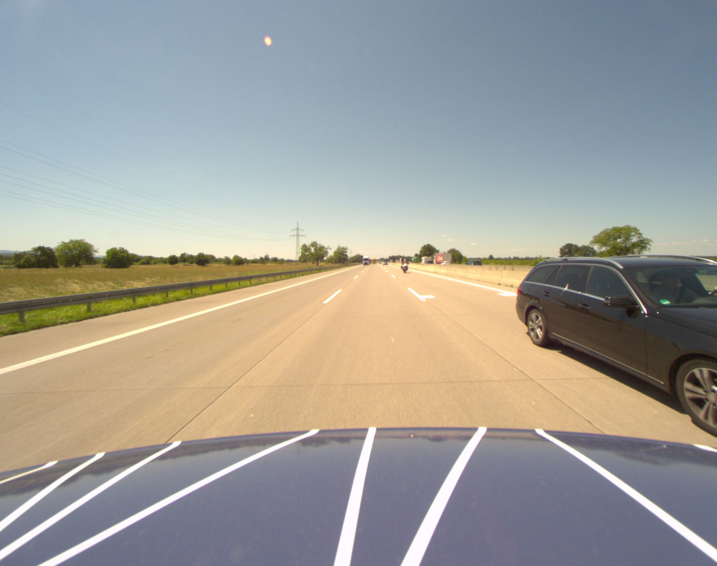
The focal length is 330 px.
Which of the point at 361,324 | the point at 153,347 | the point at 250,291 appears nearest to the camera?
the point at 153,347

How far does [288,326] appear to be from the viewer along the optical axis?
883cm

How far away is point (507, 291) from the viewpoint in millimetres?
6641

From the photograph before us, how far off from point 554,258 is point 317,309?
57.6 metres

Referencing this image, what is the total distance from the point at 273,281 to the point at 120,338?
2025 centimetres

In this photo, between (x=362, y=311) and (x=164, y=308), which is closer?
(x=362, y=311)

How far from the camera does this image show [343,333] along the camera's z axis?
7.61 metres

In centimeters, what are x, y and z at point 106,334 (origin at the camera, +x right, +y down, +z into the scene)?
(-631, 129, 857)

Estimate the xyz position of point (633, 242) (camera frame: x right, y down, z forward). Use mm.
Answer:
(66474, -9805, 75005)

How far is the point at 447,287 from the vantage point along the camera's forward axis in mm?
18625

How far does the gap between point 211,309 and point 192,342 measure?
5.64 m

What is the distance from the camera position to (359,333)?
24.7 feet

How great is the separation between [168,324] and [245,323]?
2.30 m

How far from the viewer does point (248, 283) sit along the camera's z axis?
2688cm

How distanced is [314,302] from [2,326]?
28.4 feet

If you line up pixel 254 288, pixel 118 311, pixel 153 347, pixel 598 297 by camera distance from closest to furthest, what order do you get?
1. pixel 598 297
2. pixel 153 347
3. pixel 118 311
4. pixel 254 288

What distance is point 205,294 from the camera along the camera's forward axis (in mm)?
17567

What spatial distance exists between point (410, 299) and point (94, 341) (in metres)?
10.0

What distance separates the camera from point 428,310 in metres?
10.5

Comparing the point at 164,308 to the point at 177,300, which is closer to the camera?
the point at 164,308

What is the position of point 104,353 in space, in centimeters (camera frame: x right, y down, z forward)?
(-497, 137, 671)

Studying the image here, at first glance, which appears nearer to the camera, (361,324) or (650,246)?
(361,324)

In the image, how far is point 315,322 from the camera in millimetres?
9205
